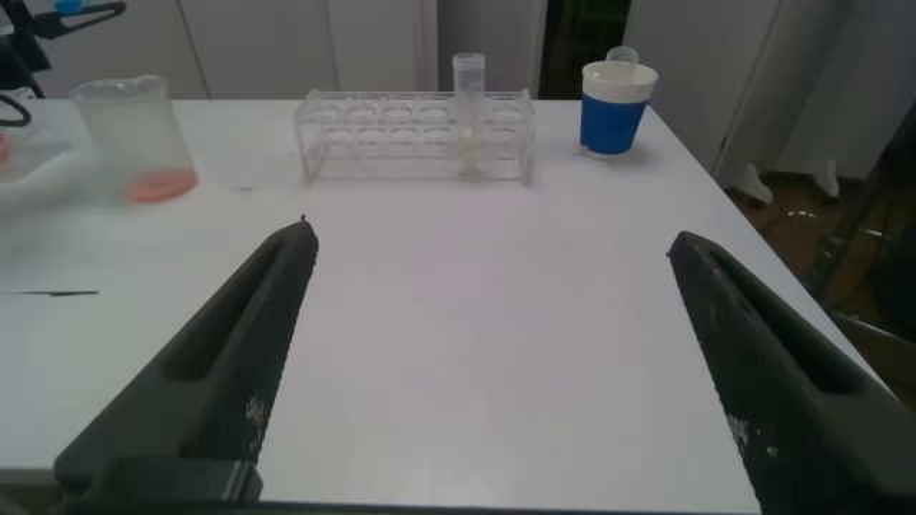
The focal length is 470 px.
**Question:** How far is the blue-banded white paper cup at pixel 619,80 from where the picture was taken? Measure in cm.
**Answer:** Approximately 49.3 cm.

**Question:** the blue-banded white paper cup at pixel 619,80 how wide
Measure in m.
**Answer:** My estimate is 0.067 m.

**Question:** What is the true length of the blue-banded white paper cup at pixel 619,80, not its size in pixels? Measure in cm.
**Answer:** 11.5 cm end to end.

